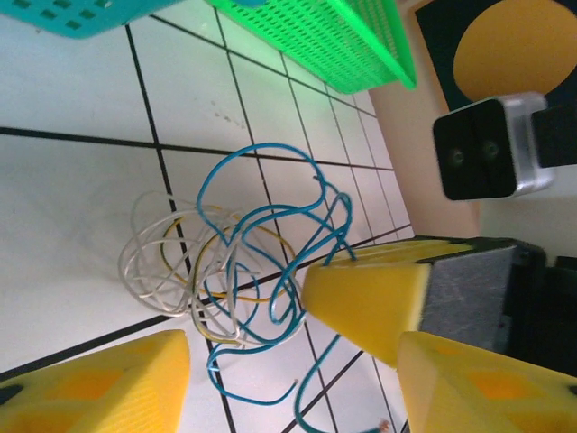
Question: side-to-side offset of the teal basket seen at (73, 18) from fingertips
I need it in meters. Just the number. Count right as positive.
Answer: -0.103

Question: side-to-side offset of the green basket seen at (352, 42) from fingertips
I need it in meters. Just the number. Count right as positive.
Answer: +0.065

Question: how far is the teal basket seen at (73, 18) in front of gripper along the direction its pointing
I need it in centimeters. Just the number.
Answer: 12.2

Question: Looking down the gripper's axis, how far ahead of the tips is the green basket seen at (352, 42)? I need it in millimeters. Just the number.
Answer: 346

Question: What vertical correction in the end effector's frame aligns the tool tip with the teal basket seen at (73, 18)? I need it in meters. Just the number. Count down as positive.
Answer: -0.083

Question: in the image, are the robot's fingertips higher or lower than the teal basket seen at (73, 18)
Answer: lower

